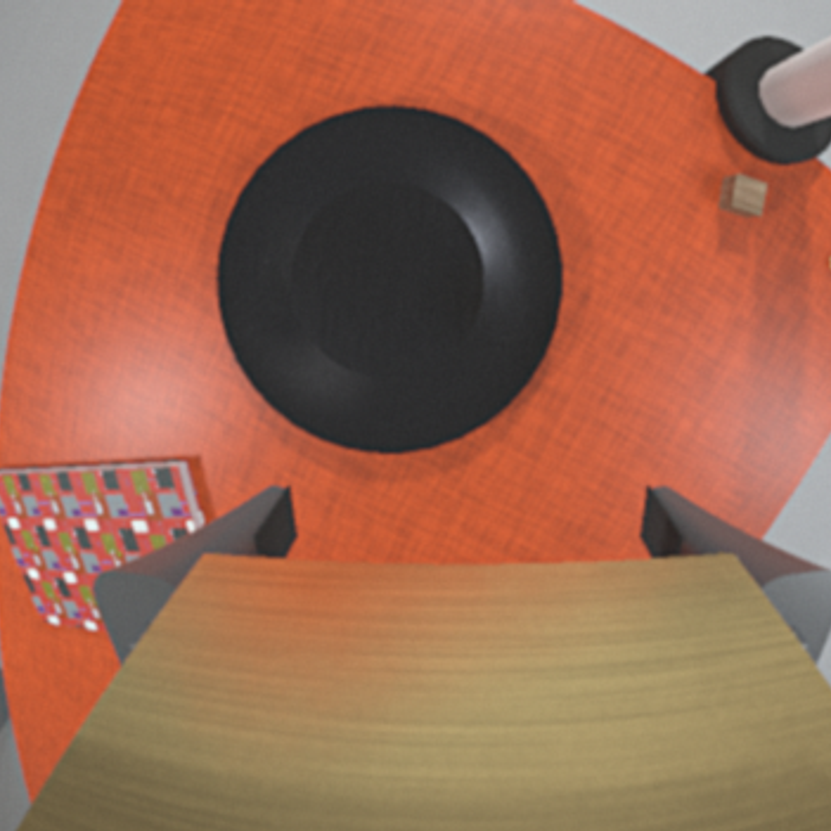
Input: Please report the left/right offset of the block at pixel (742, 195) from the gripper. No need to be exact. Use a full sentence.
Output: Lining my fingers up with the block at pixel (742, 195) takes a sideways move of 7 inches to the right.
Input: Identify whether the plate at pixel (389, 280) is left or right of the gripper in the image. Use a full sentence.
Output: To line up with the plate at pixel (389, 280), the gripper must shift left.
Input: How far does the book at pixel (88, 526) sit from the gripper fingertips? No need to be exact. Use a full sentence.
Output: The straight-line distance between the gripper tips and the book at pixel (88, 526) is 16 inches.
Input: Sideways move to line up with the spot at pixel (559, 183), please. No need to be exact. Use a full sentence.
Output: Measured sideways from the fingers, the position of the spot at pixel (559, 183) is 2 inches to the right.
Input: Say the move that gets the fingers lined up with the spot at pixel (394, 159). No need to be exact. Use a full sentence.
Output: The horizontal and vertical correction to target the spot at pixel (394, 159) is 2 inches to the left and 5 inches up.
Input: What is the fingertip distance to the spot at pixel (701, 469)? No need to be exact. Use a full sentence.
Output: The gap from the gripper tips to the spot at pixel (701, 469) is around 11 inches.
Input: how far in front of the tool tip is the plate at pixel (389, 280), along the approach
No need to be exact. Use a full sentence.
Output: The remaining forward travel before the fingers are even with the plate at pixel (389, 280) is 9 inches.
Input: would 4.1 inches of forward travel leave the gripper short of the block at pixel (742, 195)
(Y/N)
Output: Y
